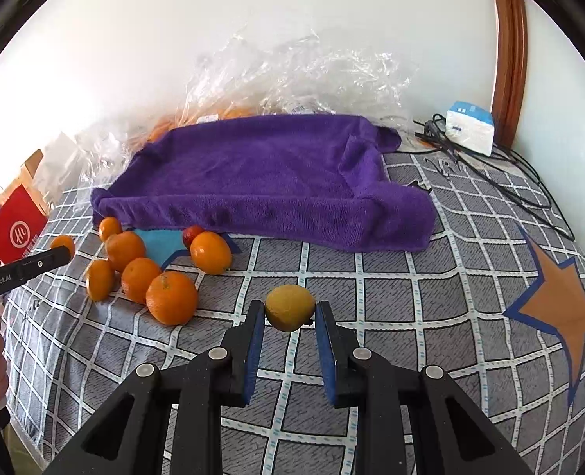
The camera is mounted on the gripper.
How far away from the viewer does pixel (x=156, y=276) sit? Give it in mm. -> Around 170 mm.
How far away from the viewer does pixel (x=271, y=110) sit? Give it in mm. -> Around 358 mm.
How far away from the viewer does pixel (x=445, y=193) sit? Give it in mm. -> Around 224 mm.
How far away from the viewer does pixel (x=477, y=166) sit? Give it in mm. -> Around 266 mm.
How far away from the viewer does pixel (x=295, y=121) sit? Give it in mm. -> Around 326 mm.
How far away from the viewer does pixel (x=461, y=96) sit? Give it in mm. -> Around 364 mm.
